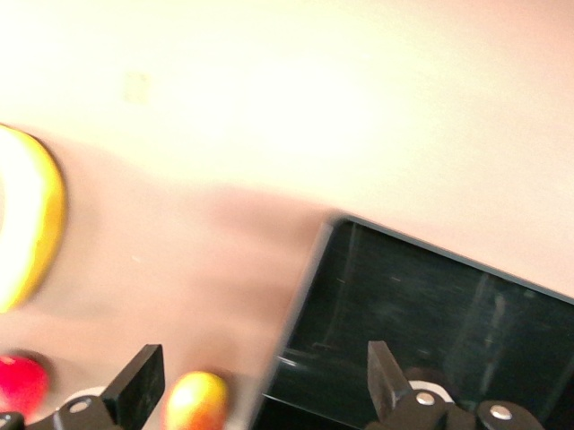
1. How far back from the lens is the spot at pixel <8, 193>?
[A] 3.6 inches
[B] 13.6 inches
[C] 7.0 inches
[B]
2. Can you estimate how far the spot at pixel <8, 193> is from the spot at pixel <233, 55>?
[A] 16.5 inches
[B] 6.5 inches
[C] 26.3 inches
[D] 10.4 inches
[D]
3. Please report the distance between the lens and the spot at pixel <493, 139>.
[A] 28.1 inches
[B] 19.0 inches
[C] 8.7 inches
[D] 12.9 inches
[D]
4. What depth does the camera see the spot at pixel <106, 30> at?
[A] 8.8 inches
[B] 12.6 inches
[B]
